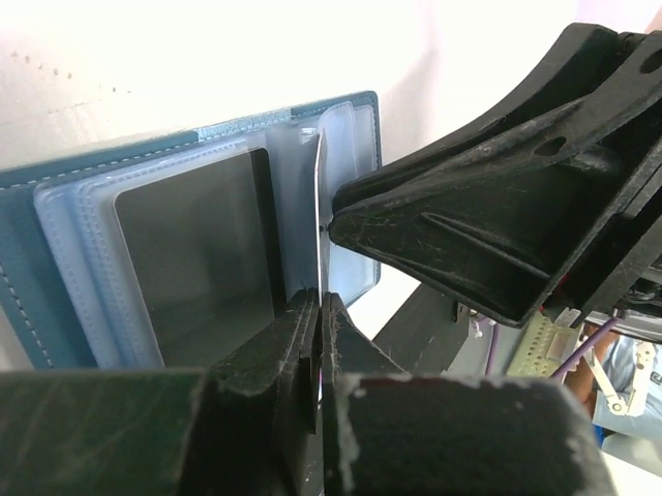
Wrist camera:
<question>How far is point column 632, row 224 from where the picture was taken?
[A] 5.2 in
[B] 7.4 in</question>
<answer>[A]</answer>
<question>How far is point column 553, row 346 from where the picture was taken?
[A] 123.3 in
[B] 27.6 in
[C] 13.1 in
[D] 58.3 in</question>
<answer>[B]</answer>
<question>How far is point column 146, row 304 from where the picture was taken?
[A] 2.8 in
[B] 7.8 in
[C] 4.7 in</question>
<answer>[C]</answer>
